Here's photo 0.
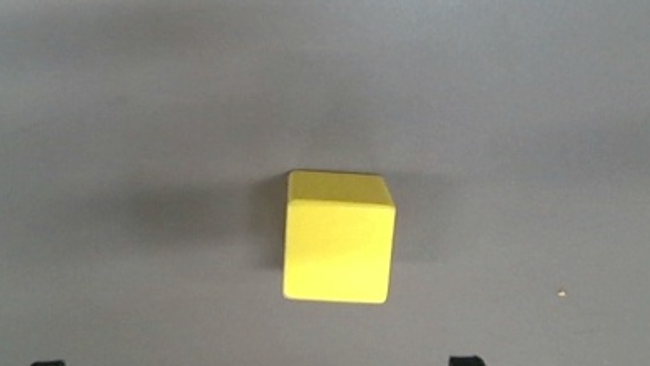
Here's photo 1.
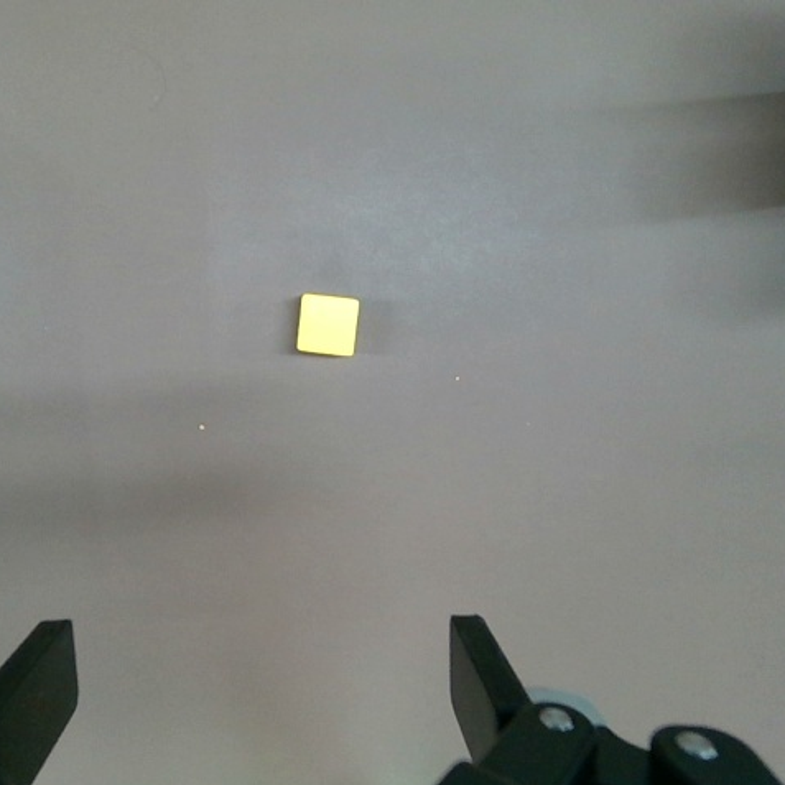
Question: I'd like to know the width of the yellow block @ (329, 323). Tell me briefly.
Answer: Looks like 2.1in.

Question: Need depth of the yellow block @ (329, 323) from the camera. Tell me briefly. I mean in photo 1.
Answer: The yellow block @ (329, 323) sits about 21.9in away.

